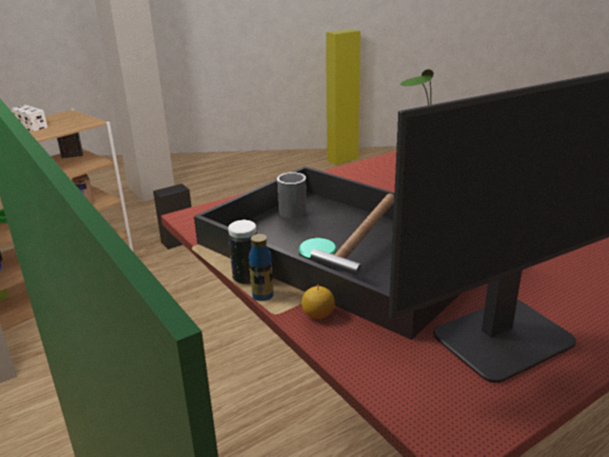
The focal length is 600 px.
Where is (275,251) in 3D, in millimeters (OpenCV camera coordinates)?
(-61, 49, 1266)

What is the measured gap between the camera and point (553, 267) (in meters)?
1.31

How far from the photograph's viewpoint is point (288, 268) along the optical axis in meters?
1.26

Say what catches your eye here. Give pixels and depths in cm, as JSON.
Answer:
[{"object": "monitor", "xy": [508, 204], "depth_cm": 93.9}, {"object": "jar", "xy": [241, 249], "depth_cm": 124.0}, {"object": "bottle", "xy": [261, 268], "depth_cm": 119.1}, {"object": "hammer", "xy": [353, 241], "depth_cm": 131.3}]

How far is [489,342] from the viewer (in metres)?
1.07

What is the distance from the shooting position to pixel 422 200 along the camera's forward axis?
844 millimetres

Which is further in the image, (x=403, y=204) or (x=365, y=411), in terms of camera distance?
(x=365, y=411)

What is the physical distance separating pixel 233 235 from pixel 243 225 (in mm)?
34

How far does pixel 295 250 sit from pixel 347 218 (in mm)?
209

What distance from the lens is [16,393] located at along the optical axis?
7.470 ft

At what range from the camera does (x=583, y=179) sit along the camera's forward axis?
1010mm

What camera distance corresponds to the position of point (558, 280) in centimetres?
126.2

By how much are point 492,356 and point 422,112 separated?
19.19 inches

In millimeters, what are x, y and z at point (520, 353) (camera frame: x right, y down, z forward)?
(380, 221, 1040)

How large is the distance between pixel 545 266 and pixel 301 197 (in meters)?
0.61

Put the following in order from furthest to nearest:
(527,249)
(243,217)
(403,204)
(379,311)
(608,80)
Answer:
(243,217) > (379,311) > (527,249) > (608,80) > (403,204)

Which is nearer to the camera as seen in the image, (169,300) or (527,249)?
(169,300)

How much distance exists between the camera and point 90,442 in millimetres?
1210
